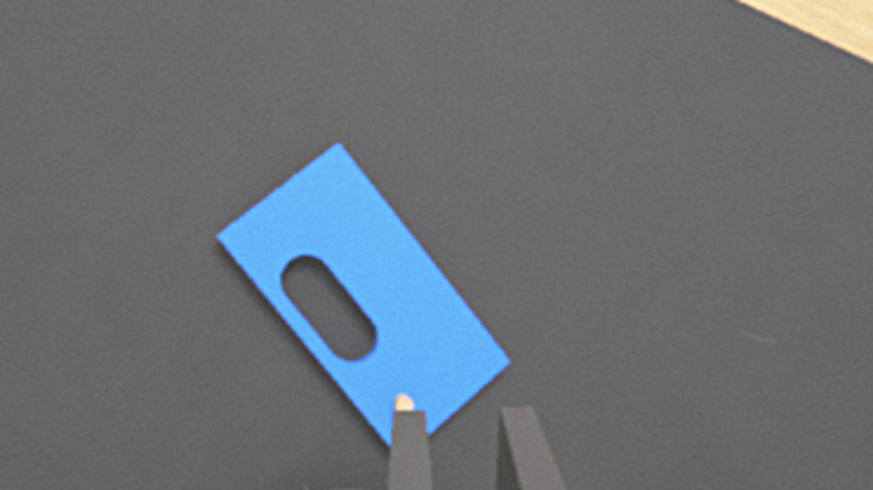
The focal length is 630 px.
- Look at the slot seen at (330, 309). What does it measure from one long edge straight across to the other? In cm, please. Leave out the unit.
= 2.7
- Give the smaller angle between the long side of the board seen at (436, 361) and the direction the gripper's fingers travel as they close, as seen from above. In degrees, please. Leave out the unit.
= 52
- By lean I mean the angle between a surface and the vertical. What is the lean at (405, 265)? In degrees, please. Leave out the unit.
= 90
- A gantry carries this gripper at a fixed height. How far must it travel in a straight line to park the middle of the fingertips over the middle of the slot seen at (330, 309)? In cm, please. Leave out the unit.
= 1.4
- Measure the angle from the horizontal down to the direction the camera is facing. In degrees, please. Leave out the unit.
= 75
